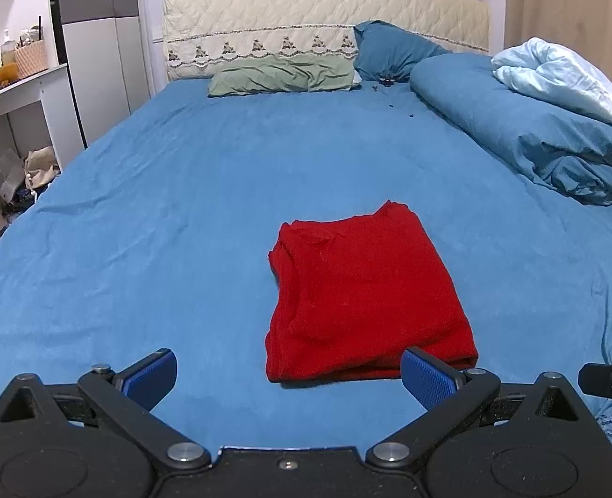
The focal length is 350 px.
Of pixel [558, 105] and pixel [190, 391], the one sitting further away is pixel [558, 105].
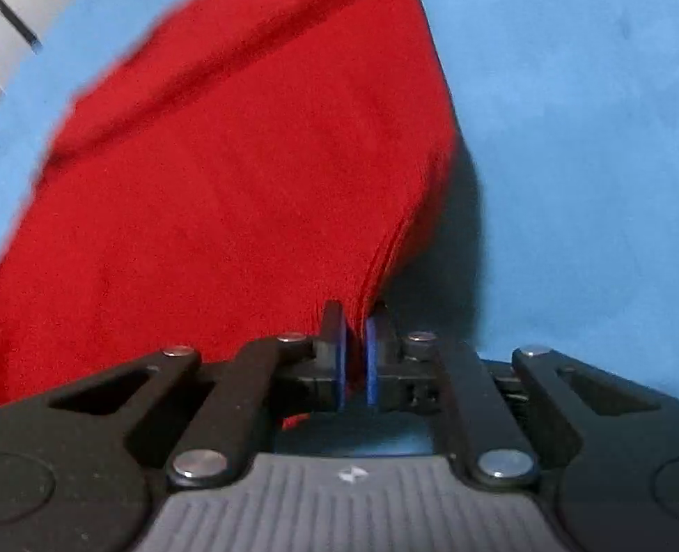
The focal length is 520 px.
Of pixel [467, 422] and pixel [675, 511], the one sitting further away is pixel [467, 422].
